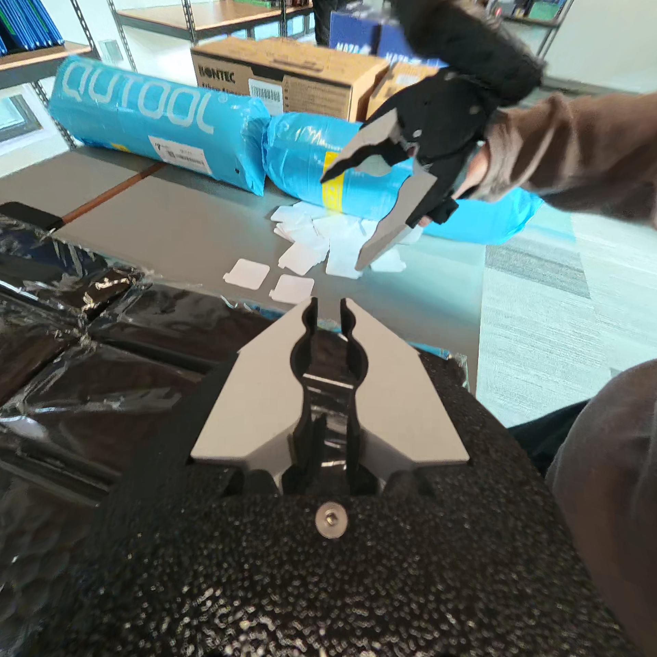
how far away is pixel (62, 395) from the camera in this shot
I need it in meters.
Around 0.229 meters.
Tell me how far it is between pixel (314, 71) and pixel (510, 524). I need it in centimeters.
Around 56.7 centimeters.
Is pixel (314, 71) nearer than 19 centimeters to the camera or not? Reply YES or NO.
NO.
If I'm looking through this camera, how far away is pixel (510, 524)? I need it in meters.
Around 0.053 meters.
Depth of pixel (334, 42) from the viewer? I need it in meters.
Around 0.932 meters.
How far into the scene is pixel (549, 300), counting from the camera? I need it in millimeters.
Around 1533 millimeters.
